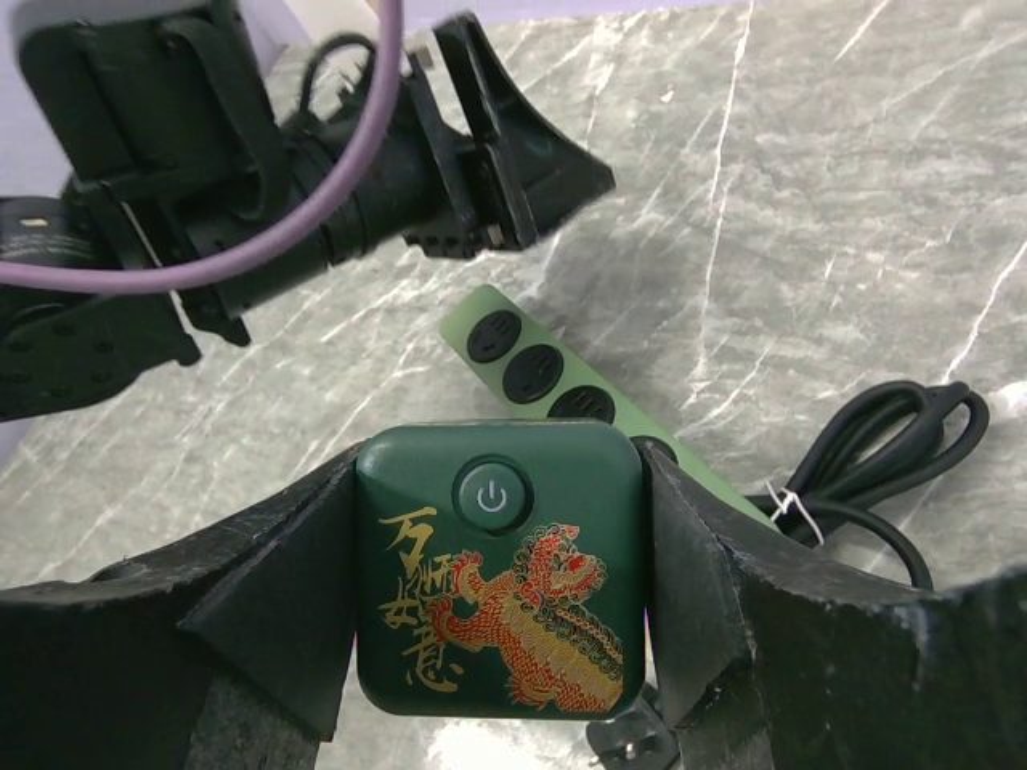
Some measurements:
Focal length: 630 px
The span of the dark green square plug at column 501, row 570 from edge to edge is 5.4 cm.
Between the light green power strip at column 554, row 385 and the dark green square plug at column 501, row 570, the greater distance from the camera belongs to the light green power strip.
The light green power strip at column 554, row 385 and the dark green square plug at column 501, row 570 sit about 21.3 cm from each other.
